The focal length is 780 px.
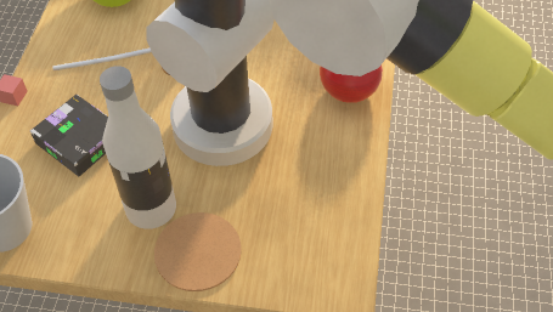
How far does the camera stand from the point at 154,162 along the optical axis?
32.21 inches

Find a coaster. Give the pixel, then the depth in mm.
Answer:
(197,251), 885 mm

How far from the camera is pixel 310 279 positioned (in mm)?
867

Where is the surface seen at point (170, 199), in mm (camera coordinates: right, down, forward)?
(-121, 50, 894)

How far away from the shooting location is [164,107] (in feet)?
3.32

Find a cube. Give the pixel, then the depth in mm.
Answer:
[10, 90], 1000 mm

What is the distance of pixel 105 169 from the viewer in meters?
0.96

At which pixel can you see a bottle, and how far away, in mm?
[135,153], 792 mm

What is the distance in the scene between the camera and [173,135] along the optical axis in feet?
3.24

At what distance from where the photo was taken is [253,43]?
2.773ft

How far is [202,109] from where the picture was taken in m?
0.91

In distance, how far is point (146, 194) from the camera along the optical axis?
2.792ft

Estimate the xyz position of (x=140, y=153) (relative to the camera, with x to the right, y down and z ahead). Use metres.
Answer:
(-0.138, -0.003, 0.794)
